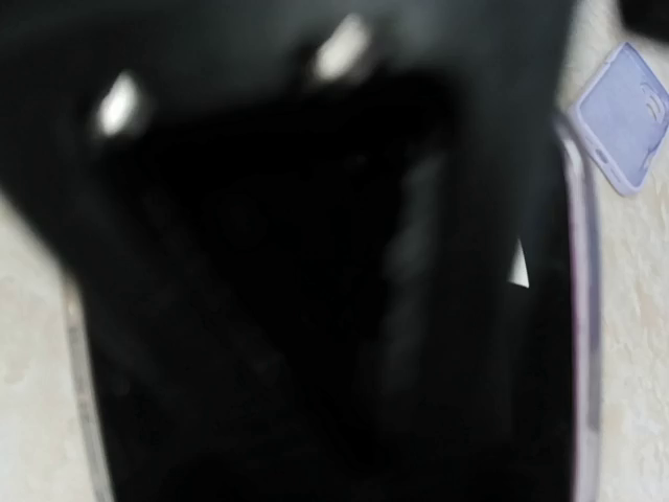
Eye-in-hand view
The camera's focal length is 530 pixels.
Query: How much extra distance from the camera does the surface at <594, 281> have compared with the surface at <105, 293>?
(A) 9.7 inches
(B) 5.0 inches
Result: A
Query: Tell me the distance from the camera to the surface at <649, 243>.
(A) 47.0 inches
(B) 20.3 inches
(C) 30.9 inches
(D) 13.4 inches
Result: D
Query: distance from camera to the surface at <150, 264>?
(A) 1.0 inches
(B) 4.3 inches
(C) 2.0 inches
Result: C
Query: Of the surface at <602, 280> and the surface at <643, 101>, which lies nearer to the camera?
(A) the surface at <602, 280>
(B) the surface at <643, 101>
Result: A
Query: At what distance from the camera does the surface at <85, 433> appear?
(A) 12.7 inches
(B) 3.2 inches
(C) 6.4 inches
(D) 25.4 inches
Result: C
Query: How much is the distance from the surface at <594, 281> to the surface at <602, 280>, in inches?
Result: 0.4 inches
